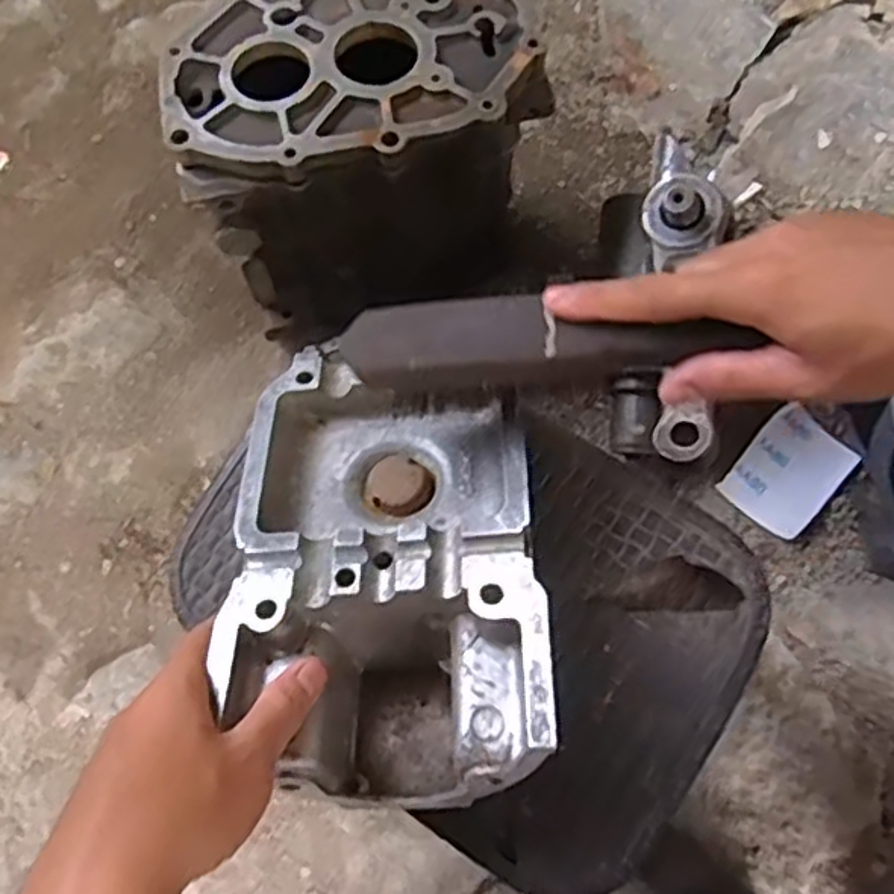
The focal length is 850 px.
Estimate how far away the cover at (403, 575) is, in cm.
41.0
